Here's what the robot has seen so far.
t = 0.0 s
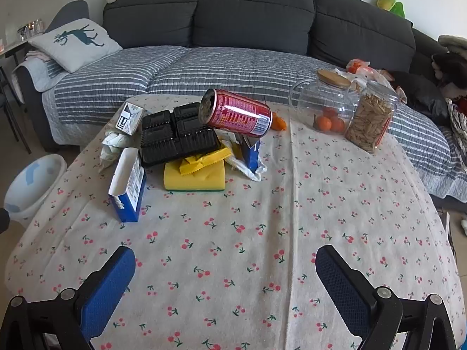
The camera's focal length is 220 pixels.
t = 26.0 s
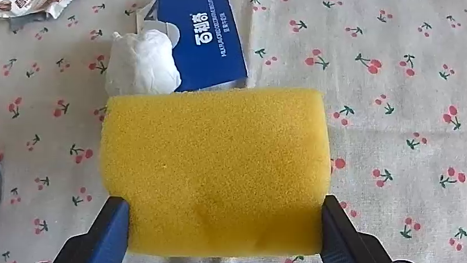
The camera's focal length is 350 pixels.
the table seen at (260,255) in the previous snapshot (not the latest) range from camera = 24.3 cm
